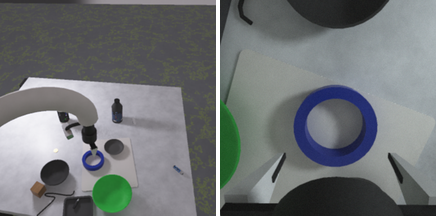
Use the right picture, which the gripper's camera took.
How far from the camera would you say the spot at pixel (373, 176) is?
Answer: 11.3in.
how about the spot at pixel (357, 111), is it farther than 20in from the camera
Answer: No.
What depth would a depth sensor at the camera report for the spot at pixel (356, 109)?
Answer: 10.4in.
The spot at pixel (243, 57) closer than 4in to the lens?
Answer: No.
